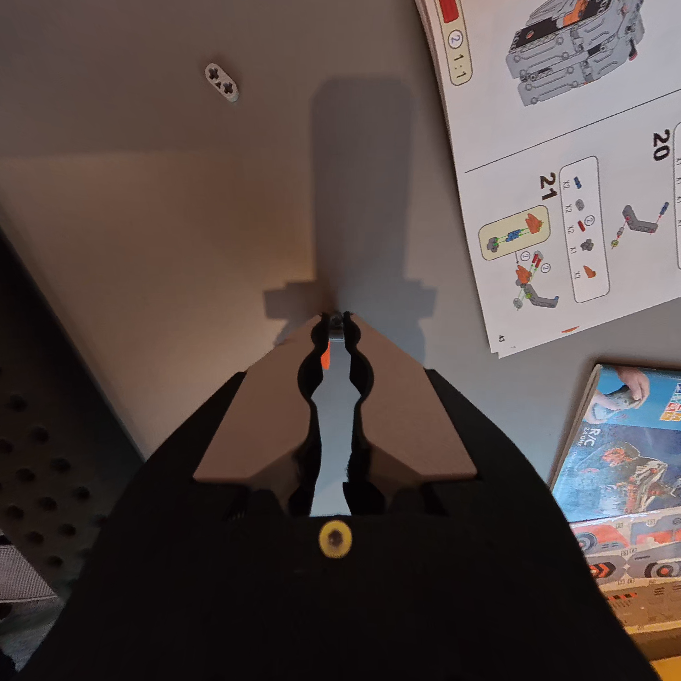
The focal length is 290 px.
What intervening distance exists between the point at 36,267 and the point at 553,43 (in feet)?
0.89

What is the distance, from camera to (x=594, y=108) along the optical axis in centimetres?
13.0

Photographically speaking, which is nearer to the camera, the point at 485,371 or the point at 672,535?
the point at 485,371

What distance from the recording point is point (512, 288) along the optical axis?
156 millimetres

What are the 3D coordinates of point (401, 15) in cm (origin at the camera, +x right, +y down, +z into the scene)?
(2.7, -14.2, 12.5)

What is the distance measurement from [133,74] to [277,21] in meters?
0.07

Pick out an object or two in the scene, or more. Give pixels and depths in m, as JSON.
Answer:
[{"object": "grey table", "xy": [184, 221], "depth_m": 0.149}, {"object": "small light grey two-hole link", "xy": [221, 82], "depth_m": 0.130}, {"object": "open instruction booklet", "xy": [552, 166], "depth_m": 0.138}, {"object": "colourful kit box", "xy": [626, 460], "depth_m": 0.184}]

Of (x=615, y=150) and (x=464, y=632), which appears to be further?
(x=615, y=150)

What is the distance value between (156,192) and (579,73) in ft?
0.67

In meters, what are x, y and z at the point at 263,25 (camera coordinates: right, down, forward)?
(-0.034, -0.139, 0.126)

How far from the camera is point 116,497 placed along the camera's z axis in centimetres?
17.6

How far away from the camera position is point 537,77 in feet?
0.41

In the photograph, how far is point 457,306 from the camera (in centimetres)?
16.1

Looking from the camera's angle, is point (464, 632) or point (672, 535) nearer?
point (464, 632)

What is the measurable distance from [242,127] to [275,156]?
0.77 inches

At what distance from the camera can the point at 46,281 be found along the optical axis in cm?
15.8

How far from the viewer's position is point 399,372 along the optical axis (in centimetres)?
9.5

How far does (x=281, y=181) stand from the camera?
14.4cm
